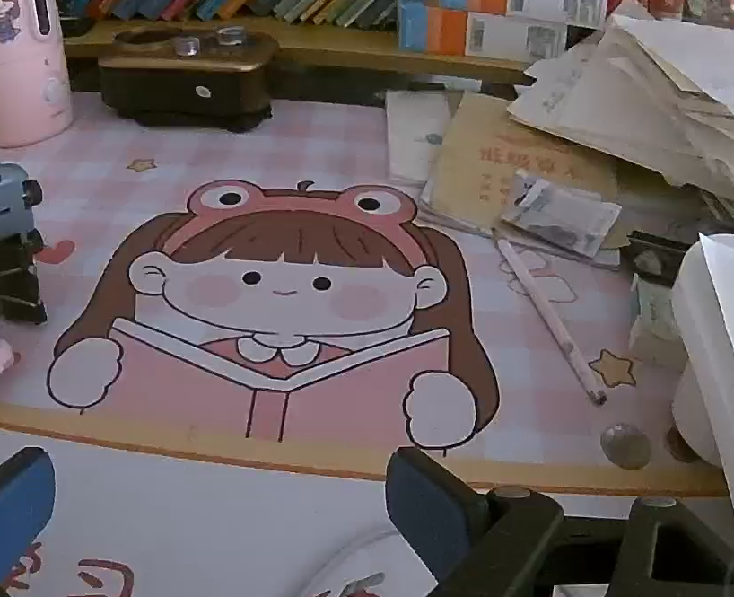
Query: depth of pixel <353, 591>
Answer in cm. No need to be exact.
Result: 22 centimetres
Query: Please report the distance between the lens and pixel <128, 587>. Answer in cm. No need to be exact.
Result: 21 centimetres
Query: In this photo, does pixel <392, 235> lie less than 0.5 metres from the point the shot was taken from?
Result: Yes
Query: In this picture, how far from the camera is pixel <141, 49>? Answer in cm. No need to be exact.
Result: 47 centimetres
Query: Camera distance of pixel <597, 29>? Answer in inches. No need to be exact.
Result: 20 inches
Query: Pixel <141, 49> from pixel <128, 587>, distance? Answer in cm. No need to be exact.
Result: 40 centimetres
